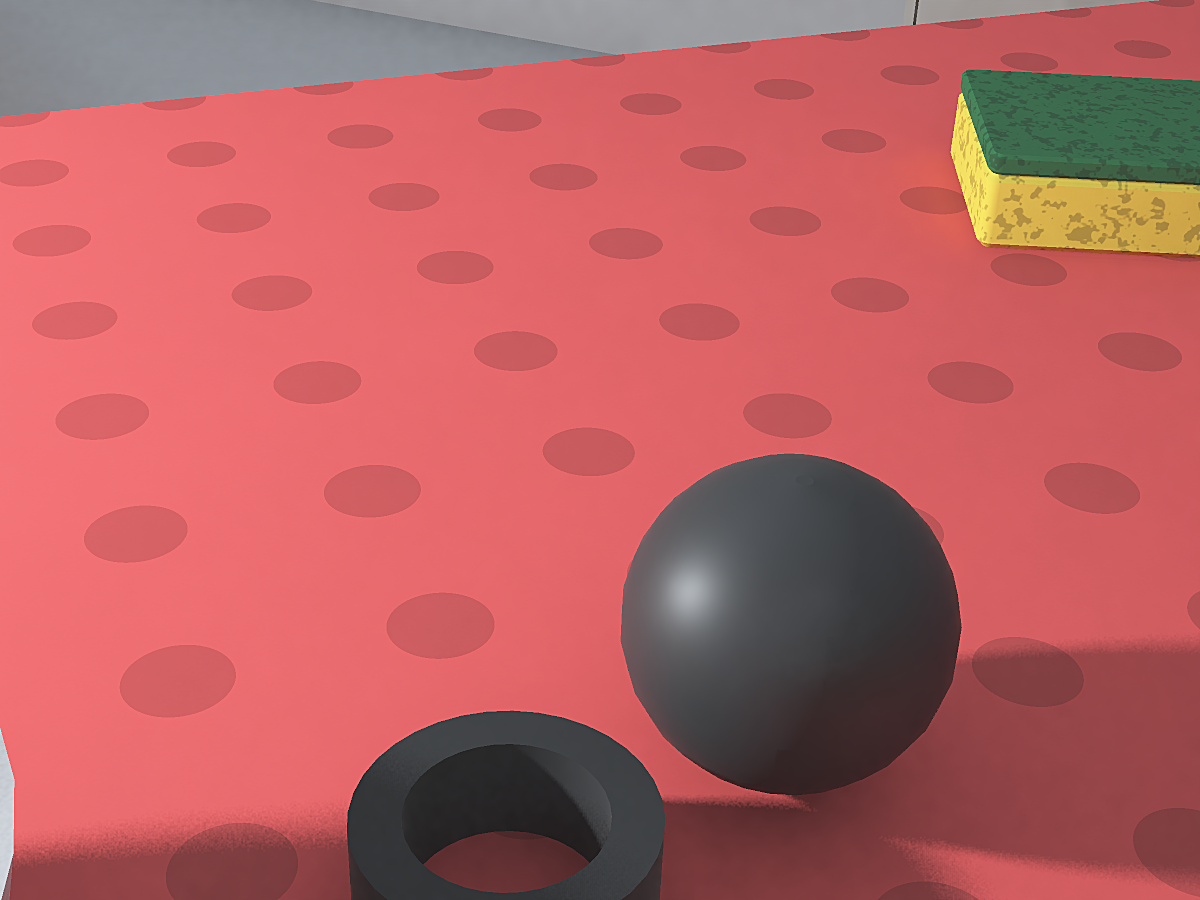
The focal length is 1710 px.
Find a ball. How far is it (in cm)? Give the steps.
Pixel: (790, 624)
Opposite edges: (669, 503), (910, 744)
Size in the image = √((910 − 669)² + (744 − 503)²) = 341 px
Physical size ≈ 5.5 cm
Distance = focal length × physical size / size in the image = 1710 × 5.5 / 341 = 27.6 cm
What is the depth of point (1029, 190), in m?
0.475
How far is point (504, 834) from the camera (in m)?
0.283
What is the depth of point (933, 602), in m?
0.269
